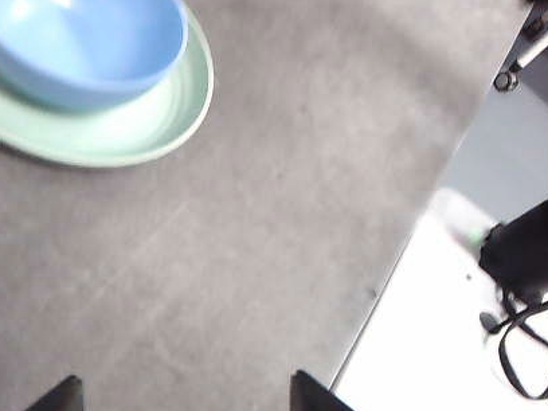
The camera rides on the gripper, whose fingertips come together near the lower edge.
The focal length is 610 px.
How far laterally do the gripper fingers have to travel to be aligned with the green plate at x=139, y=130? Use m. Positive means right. -0.034
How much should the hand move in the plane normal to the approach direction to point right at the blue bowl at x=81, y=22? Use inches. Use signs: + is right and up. -3.0, 2.7
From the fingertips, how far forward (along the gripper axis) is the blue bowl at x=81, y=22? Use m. 0.349
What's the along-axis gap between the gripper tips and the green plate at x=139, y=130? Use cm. 30.3
